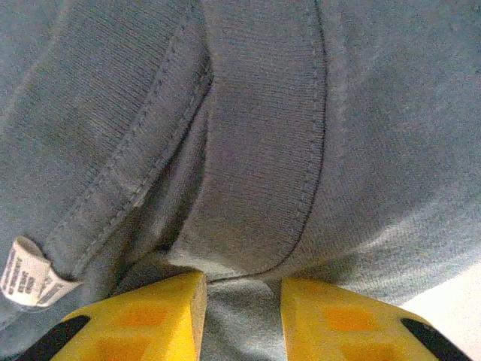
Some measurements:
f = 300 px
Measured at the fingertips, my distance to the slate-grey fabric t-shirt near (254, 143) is 2 in.
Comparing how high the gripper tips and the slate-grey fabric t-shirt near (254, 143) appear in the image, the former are lower.
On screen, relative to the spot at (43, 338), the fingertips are higher.
